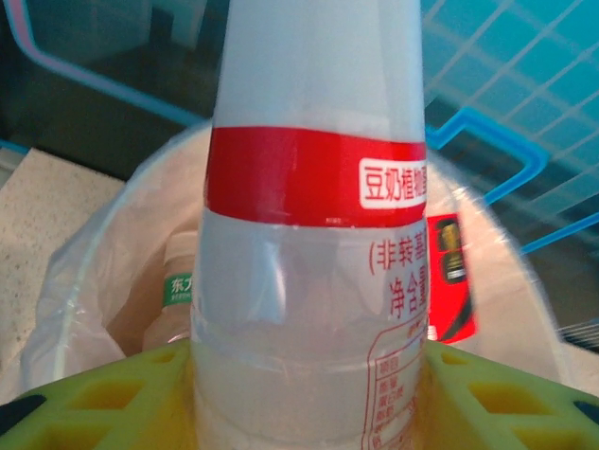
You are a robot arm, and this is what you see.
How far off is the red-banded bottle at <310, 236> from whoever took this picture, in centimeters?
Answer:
~5.6 centimetres
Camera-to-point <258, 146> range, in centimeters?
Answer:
~5.6 centimetres
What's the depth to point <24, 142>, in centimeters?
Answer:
~43.8 centimetres
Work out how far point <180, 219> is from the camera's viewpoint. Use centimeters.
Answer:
~23.6 centimetres
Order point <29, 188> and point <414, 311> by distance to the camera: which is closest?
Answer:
Point <414, 311>
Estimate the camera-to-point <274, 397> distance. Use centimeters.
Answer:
~6.0 centimetres
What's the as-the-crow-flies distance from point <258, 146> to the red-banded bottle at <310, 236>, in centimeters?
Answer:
~1.6 centimetres
